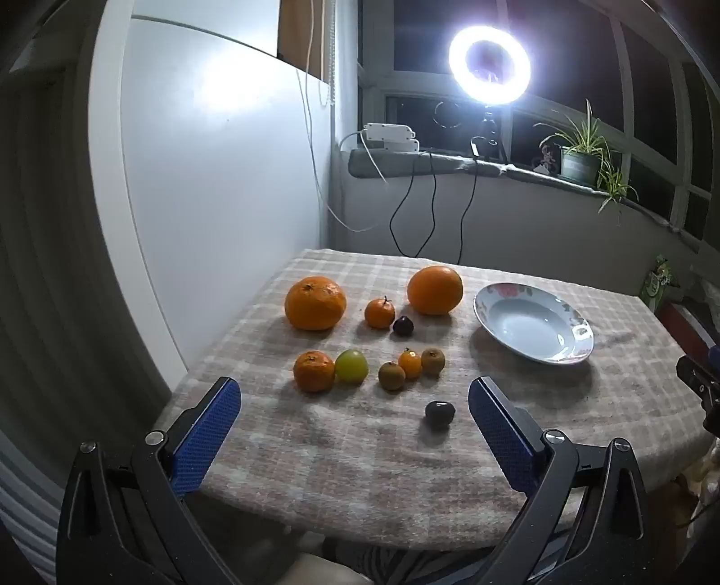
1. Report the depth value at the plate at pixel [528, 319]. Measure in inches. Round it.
approx. 13 in
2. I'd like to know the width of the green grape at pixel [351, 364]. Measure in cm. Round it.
approx. 3 cm
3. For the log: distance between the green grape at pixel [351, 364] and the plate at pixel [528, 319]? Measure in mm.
approx. 266 mm
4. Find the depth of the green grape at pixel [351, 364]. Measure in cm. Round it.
approx. 25 cm
